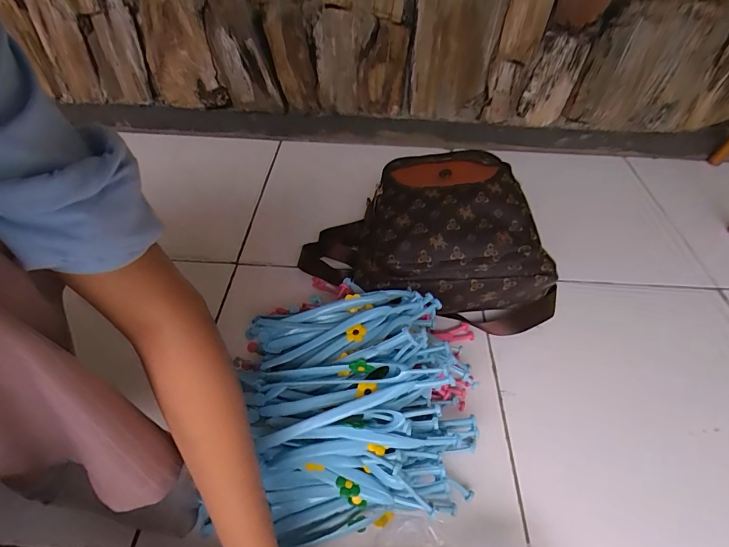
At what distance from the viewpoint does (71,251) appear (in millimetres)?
193

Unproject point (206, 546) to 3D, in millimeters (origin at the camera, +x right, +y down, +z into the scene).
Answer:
(-158, 274, 392)

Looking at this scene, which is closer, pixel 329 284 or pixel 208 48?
pixel 329 284

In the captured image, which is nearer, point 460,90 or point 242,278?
point 242,278

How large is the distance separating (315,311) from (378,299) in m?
0.076

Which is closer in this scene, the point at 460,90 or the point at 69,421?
the point at 69,421

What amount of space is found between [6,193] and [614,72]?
3.035 ft

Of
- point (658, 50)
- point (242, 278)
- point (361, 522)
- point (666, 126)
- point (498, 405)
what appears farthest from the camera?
point (666, 126)

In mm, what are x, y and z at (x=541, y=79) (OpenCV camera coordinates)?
(352, -386, 778)

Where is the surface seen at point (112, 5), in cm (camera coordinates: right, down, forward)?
(-46.0, -49.0, 71.5)

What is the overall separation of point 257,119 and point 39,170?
0.738 meters

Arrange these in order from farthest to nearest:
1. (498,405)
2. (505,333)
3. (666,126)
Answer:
(666,126), (505,333), (498,405)

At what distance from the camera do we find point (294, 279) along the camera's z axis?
2.049 feet

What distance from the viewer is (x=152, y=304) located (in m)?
0.248

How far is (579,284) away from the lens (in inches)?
25.06

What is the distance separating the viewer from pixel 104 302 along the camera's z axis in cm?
23.8

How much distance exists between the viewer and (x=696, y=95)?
78.4 centimetres

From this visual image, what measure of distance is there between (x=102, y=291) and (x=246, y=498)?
6.72 inches

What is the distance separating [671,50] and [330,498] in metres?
0.927

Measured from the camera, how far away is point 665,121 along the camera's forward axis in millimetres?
821

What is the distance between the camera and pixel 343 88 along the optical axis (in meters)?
0.813

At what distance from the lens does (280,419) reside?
0.383m

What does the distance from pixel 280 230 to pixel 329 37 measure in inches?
15.00
